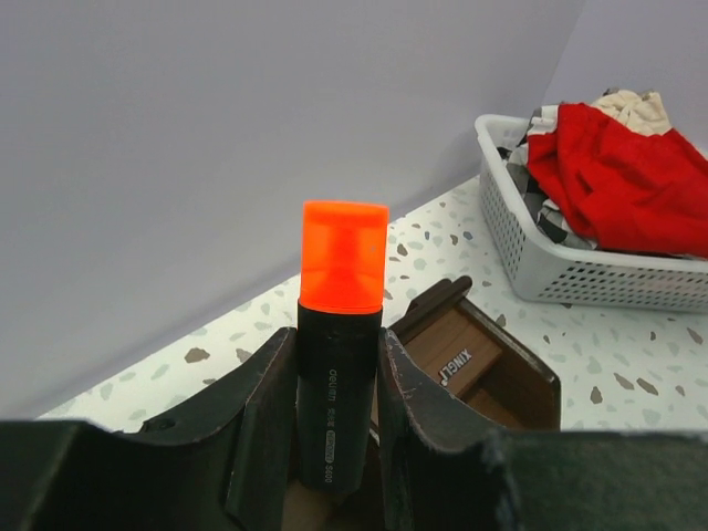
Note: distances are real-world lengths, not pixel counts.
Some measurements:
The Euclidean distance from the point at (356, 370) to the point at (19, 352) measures 0.27m.
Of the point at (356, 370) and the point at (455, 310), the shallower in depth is the point at (356, 370).
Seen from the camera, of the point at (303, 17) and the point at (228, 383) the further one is the point at (303, 17).
